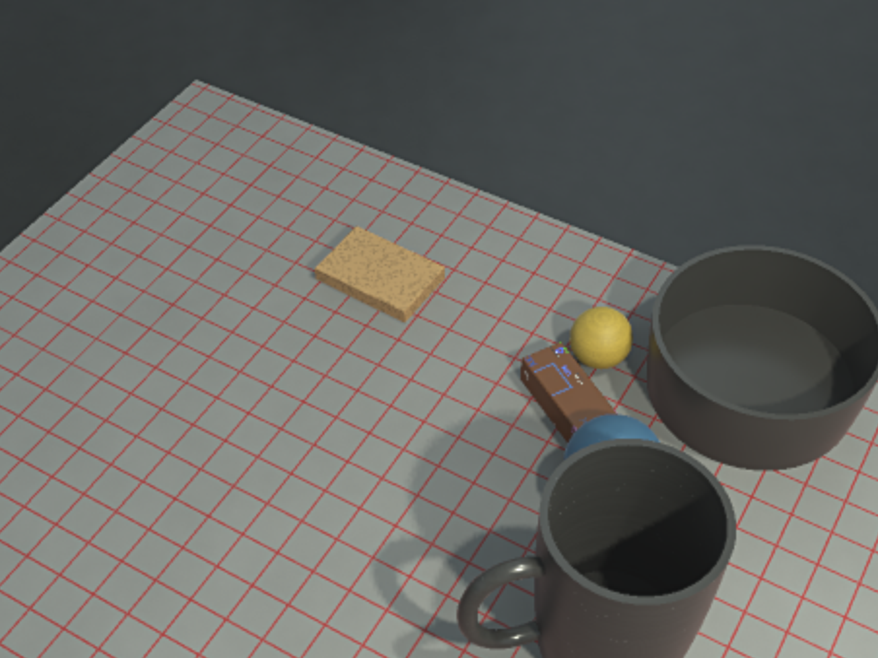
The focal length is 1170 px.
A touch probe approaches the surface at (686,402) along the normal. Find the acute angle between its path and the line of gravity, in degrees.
87
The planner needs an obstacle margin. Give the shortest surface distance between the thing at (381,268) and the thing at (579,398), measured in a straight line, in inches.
3
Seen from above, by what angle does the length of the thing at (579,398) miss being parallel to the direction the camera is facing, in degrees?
28
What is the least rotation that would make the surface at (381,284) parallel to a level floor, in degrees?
0
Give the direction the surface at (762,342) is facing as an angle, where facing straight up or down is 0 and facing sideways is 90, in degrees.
0
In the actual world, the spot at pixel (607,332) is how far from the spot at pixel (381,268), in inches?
6
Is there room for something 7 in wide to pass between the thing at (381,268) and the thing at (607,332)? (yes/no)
No.
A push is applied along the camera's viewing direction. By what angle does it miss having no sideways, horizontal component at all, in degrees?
42
